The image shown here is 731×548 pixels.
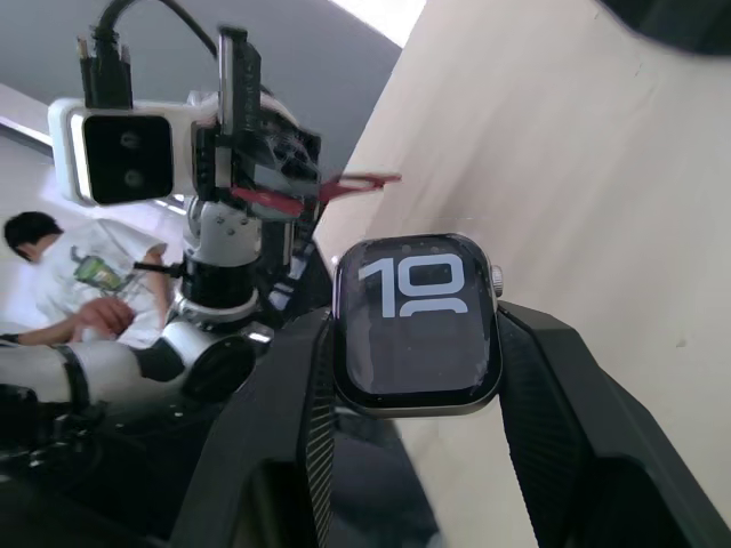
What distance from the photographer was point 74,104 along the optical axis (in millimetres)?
190

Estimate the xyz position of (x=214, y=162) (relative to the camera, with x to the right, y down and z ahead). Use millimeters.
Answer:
(-74, -53, 216)

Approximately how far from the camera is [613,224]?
20.5 cm

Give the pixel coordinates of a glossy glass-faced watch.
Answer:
[416, 321]

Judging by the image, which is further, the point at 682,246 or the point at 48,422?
the point at 48,422

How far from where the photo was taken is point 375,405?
0.276ft

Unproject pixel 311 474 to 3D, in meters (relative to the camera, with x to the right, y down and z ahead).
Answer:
(-0.008, 0.027, 0.061)

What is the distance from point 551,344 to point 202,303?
31.6cm

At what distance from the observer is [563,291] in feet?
0.712

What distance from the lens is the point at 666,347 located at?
6.50 inches

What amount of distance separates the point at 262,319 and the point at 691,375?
0.296 m

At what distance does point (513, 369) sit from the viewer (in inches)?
3.37

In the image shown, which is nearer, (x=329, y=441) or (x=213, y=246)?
(x=329, y=441)

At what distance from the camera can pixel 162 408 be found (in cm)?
31.7

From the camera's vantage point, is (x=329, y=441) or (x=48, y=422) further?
(x=48, y=422)

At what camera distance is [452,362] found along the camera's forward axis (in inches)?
3.45

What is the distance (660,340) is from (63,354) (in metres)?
0.336
